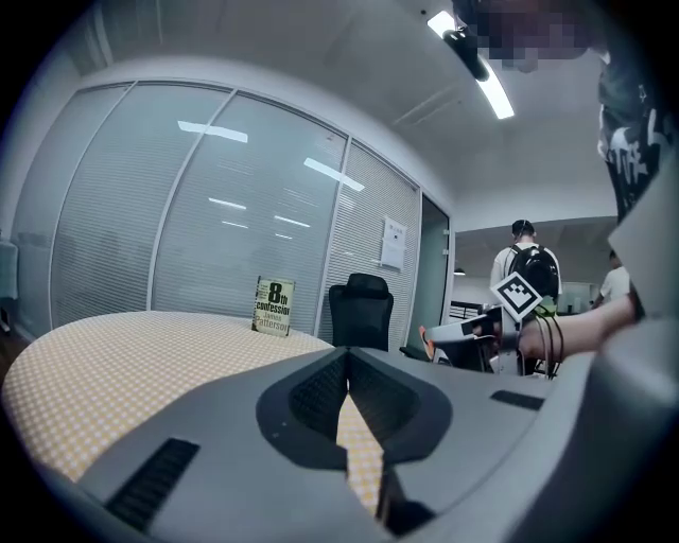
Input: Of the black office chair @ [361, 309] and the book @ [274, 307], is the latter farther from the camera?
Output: no
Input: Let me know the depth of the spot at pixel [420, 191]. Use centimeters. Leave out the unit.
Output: 180
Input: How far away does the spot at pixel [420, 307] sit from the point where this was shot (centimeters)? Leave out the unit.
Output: 231
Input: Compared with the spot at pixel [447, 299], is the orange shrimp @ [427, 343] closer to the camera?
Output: yes
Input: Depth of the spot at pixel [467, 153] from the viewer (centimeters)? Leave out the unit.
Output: 208
